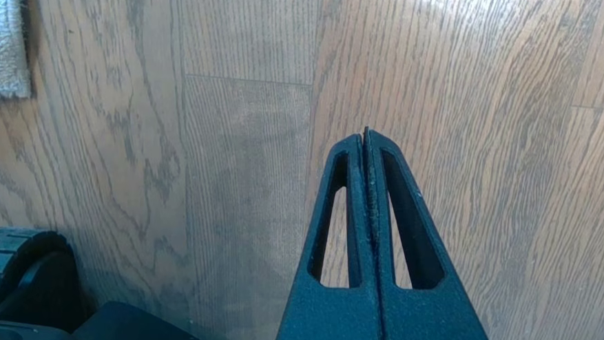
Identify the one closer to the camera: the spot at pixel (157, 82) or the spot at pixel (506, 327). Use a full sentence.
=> Of the spot at pixel (157, 82) and the spot at pixel (506, 327), nearest the camera position is the spot at pixel (157, 82).
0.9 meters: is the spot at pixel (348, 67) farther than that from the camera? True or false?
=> False
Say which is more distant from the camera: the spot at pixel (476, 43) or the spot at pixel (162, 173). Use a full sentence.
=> Comparing the spot at pixel (162, 173) and the spot at pixel (476, 43), the more distant object is the spot at pixel (162, 173).
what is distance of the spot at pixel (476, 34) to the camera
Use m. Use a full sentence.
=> Measured from the camera, the spot at pixel (476, 34) is 0.396 meters away.
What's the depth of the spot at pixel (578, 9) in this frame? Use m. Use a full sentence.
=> The estimated depth of the spot at pixel (578, 9) from the camera is 0.381 meters.
